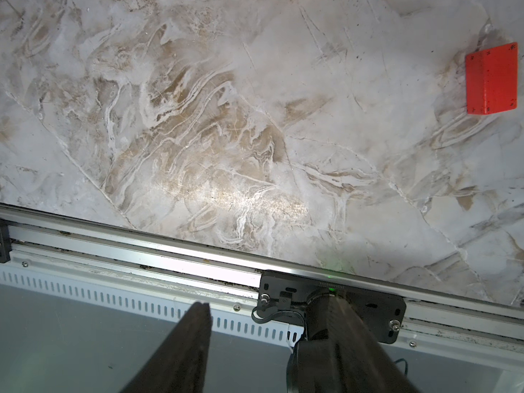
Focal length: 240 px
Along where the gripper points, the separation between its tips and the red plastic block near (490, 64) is 0.19 m.
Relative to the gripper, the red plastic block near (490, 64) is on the right.
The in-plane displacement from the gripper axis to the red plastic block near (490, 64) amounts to 0.21 m right and 0.07 m up.
